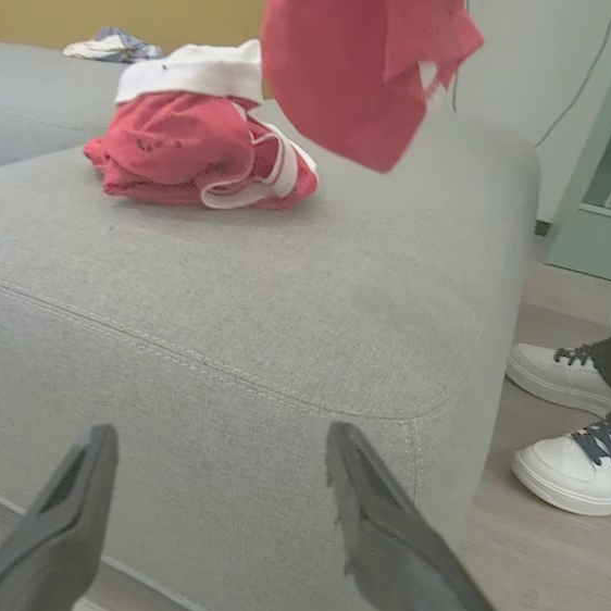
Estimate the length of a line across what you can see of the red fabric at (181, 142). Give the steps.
Physical size ~ 8.6 cm
Edge pixels: (181, 92), (181, 203)
Size in pixels = 203 - 92 = 111 px
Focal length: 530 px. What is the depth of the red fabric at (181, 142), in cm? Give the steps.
Depth = focal length * physical size / size in pixels = 530 * 8.6 / 111 = 41.1 cm
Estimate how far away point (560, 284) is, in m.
1.364
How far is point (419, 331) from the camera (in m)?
0.361
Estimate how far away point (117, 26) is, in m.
1.273
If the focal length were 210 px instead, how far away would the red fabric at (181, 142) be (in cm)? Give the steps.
Depth = focal length * physical size / size in pixels = 210 * 8.6 / 111 = 16.3 cm
